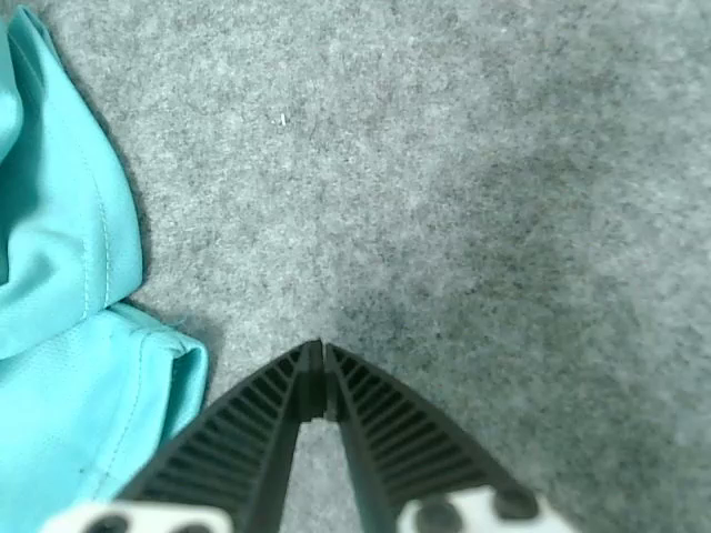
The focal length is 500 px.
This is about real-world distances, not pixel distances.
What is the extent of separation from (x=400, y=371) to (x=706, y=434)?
0.080 metres

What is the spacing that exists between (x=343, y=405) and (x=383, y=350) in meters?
0.041

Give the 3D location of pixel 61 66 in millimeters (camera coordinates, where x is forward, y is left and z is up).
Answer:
(173, 101, 70)

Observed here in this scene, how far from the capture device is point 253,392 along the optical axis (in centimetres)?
10.5

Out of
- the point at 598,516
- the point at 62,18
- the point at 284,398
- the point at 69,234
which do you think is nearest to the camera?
the point at 284,398

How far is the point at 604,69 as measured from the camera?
0.484ft

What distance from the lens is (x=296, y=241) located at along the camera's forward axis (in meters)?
0.153

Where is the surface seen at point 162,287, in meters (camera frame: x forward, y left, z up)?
(0.158, 0.060, -0.006)

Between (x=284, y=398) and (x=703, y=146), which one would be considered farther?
(x=703, y=146)

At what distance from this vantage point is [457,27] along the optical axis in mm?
156

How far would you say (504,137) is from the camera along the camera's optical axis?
0.149 metres

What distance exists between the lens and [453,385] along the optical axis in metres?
0.140

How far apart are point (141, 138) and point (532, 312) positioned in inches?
5.31

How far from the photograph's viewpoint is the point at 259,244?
15.5 centimetres

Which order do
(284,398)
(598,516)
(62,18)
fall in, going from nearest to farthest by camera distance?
(284,398)
(598,516)
(62,18)

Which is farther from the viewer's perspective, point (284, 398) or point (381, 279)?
point (381, 279)

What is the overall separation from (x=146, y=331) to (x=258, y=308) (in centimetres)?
3.2

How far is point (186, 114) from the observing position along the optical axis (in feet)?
0.544

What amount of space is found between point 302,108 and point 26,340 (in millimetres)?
106

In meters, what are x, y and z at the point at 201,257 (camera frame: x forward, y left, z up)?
(0.157, 0.048, 0.003)

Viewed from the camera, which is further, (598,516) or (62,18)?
(62,18)

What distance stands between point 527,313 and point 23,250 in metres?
0.146

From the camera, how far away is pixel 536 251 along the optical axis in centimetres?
14.2
